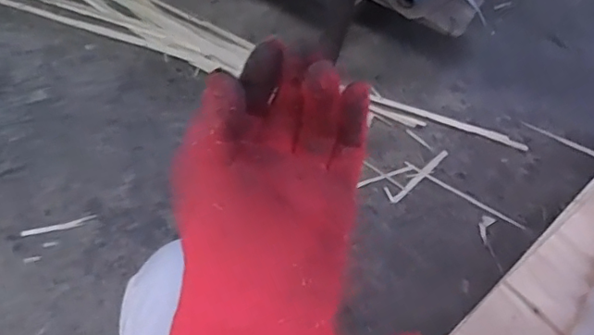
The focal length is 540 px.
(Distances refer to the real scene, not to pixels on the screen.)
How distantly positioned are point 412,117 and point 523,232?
328 mm

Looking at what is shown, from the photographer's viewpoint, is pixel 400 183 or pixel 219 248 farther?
pixel 400 183

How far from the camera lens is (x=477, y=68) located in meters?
1.336

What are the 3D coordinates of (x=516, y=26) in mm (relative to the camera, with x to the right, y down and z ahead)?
(572, -367, 1412)

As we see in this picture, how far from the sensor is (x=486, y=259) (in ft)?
3.310

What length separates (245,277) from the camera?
21.0 centimetres

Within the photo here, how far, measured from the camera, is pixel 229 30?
1353 mm

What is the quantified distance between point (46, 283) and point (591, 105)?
1.218 meters

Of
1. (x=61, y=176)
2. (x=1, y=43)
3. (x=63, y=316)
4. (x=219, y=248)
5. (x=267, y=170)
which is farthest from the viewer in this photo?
(x=1, y=43)

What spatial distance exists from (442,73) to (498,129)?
213mm

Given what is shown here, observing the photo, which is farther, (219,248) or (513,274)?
(513,274)

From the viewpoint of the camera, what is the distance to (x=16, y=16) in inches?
52.66

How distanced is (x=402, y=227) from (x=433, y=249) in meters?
0.072

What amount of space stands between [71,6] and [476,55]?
1018mm

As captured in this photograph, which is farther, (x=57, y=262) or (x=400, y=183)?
(x=400, y=183)

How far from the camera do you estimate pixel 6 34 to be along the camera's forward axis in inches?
51.16

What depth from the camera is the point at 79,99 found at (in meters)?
1.134

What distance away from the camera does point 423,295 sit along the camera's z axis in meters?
0.965

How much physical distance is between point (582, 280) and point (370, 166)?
536 mm

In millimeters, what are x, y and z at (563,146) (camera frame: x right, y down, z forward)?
(583, -46, 1189)

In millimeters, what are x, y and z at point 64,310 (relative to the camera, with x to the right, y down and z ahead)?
(-390, 240, 909)

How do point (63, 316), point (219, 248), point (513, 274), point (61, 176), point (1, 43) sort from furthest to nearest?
point (1, 43)
point (61, 176)
point (63, 316)
point (513, 274)
point (219, 248)

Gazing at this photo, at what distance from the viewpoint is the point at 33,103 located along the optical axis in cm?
113.0
